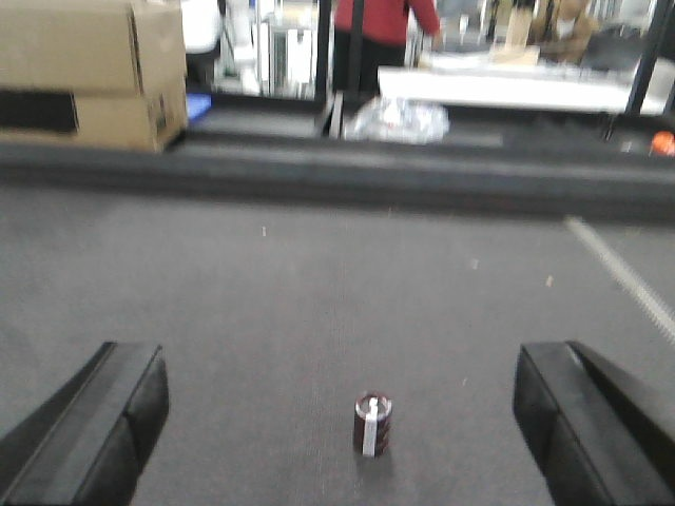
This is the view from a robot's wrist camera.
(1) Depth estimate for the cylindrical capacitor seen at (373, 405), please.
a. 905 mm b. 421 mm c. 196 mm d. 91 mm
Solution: b. 421 mm
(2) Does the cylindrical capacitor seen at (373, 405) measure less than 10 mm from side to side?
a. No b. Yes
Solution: a. No
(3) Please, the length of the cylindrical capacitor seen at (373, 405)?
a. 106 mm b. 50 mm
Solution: b. 50 mm
